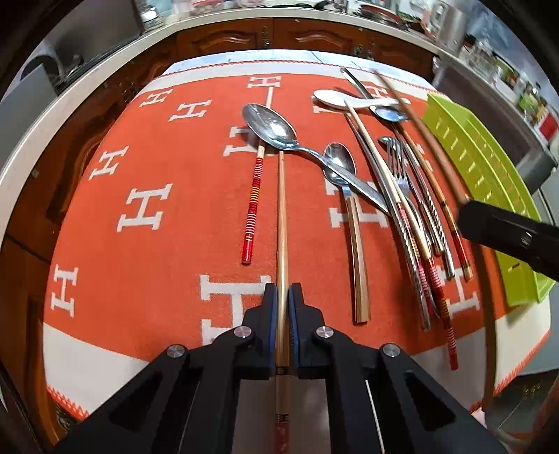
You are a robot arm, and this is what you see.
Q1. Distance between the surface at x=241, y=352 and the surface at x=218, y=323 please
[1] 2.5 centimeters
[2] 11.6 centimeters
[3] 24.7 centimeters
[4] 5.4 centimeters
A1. 4

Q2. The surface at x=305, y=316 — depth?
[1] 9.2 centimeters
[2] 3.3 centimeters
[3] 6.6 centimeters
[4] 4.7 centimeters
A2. 1

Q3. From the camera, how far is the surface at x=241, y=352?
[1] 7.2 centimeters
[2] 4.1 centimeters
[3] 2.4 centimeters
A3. 1

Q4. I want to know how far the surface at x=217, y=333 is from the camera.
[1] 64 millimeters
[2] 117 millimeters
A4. 2

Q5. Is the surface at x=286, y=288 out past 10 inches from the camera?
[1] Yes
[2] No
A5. 2

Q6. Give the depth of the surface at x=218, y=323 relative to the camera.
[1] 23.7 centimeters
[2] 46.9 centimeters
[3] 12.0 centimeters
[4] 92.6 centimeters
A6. 3

